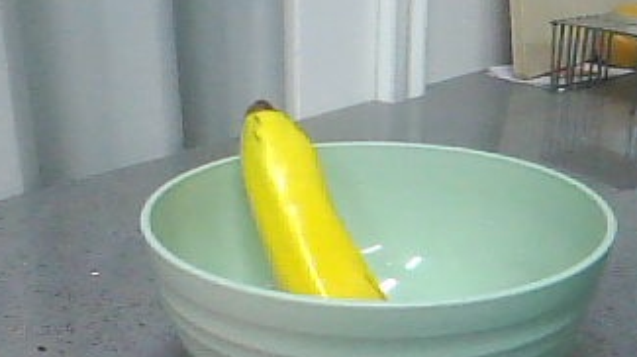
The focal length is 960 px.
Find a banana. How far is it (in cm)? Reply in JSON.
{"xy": [314, 255], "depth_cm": 43.3}
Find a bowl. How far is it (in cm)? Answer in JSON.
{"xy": [485, 246], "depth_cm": 47.3}
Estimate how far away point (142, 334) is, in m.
0.51
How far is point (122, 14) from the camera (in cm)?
76.3
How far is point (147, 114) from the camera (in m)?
0.81
